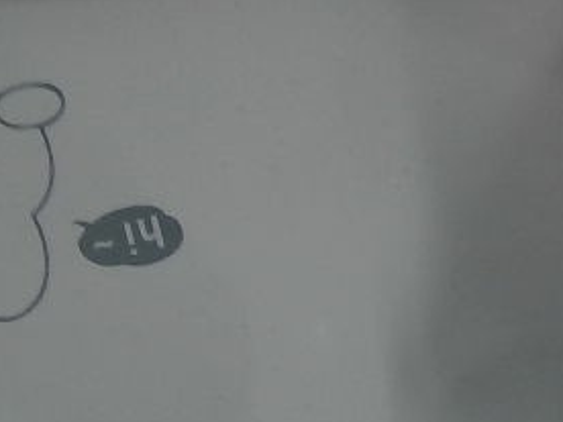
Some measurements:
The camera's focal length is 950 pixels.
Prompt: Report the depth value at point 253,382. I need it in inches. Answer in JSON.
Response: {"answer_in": 10.3}

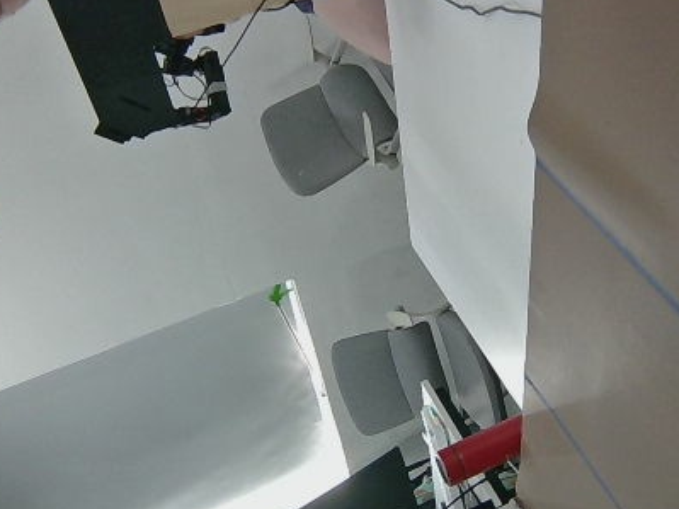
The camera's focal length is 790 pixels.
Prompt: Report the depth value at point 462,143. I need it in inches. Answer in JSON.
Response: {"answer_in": 52.7}

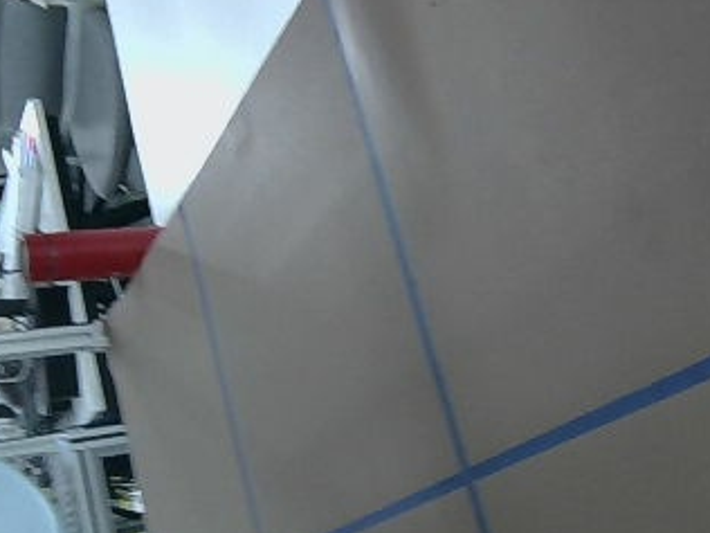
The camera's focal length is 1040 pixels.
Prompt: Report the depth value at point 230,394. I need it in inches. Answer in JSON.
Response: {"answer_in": 48.5}

